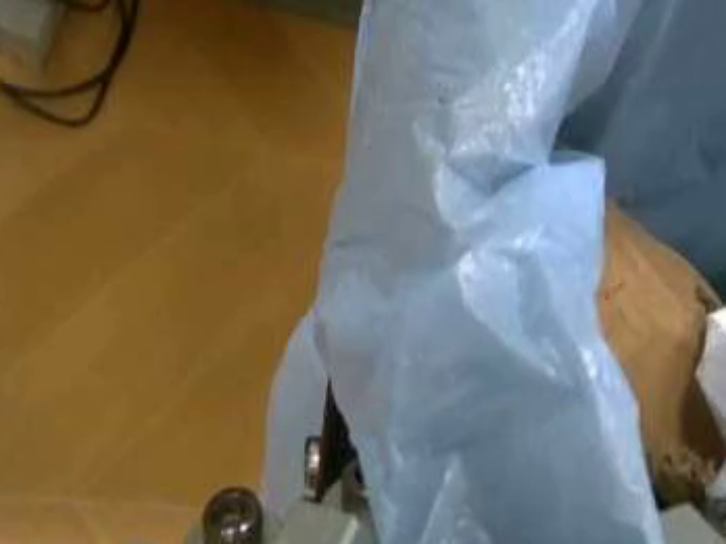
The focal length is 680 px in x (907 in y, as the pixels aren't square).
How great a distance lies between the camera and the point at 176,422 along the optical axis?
0.843 m

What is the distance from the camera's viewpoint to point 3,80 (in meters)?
0.923

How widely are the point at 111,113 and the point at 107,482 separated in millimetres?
385

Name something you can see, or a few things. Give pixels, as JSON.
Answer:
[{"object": "light-blue bag", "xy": [493, 422]}]

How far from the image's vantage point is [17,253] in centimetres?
85.8

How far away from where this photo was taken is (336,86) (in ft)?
3.520

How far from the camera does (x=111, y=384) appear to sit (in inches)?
32.97

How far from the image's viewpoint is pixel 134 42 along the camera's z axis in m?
1.003

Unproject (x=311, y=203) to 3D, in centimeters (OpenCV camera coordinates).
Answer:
(-7.1, -7.3, 99.7)

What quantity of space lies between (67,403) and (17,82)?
34.6 centimetres

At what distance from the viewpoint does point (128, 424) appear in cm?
82.7

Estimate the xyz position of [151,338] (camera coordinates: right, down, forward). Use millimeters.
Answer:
(-266, 65, 870)

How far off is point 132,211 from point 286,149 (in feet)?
0.755

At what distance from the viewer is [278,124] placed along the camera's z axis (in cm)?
102.5

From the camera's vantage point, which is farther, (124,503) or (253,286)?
(253,286)

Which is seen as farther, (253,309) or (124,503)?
(253,309)

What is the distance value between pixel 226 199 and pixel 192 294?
0.393 feet
